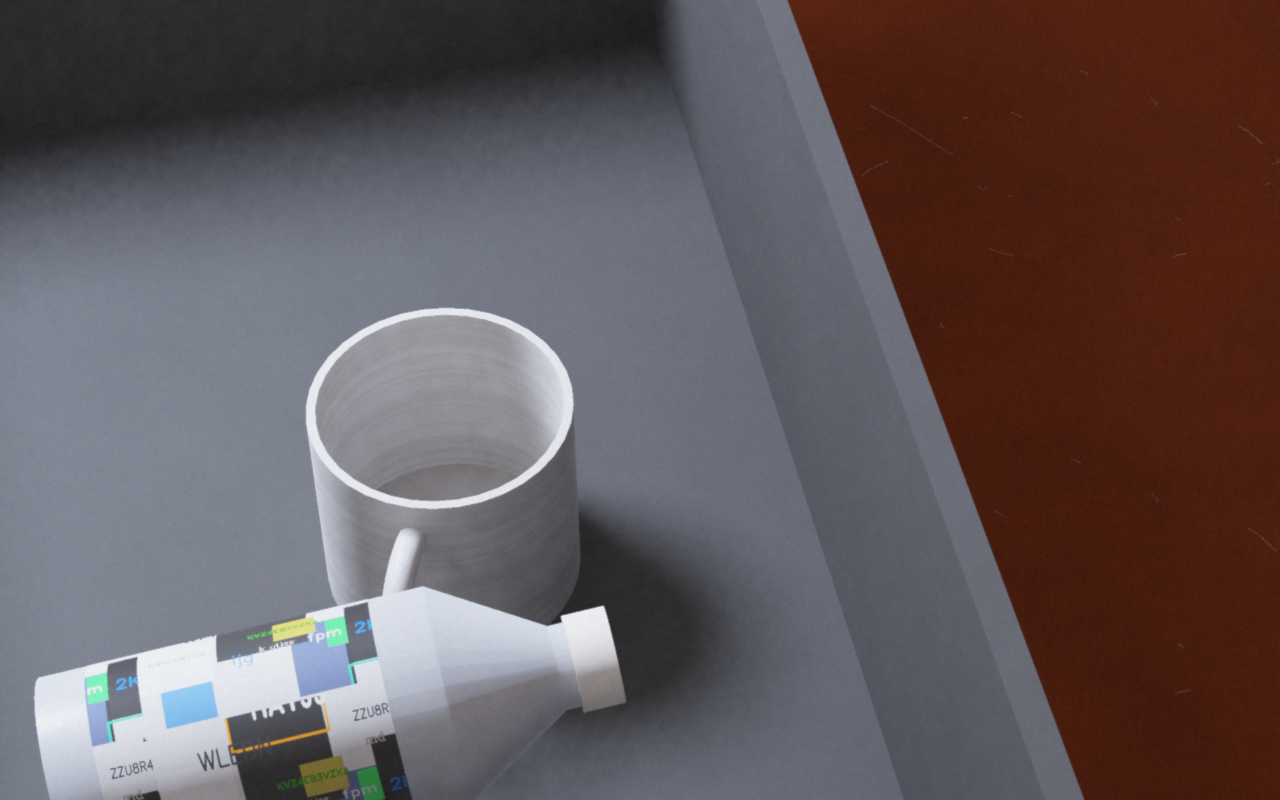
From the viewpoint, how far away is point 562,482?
1.087 m

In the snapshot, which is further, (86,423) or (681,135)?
(681,135)

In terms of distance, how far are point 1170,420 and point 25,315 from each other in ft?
1.439

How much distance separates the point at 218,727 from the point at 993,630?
227 mm

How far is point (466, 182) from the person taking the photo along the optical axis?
1.277m

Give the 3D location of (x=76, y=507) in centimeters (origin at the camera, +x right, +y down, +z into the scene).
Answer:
(-20.6, 3.9, 116.7)

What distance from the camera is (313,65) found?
51.24 inches

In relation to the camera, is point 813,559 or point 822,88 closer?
point 813,559

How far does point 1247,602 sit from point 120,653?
0.399 m

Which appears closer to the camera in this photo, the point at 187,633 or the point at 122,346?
the point at 187,633

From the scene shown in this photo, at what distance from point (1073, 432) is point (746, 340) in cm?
12.9

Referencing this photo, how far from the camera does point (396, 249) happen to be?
125.2 cm

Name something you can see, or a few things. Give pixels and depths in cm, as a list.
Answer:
- mug (446,442): 116.4 cm

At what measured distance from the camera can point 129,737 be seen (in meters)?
0.930

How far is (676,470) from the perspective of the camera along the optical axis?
1175 millimetres

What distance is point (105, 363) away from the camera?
1.214 meters

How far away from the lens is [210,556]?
1151mm

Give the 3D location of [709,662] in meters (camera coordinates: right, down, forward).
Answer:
(0.024, 0.092, 1.116)
